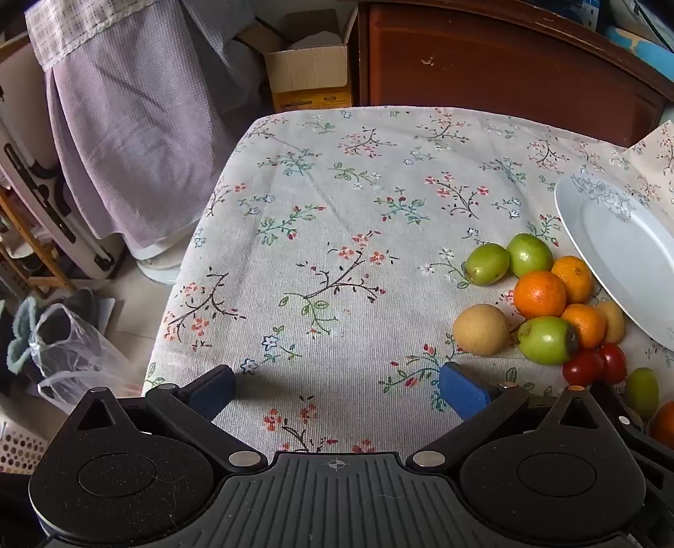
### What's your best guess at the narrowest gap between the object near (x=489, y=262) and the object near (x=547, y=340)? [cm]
3.6 cm.

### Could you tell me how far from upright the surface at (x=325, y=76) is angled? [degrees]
5°.

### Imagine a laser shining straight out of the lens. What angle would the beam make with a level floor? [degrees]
52°.

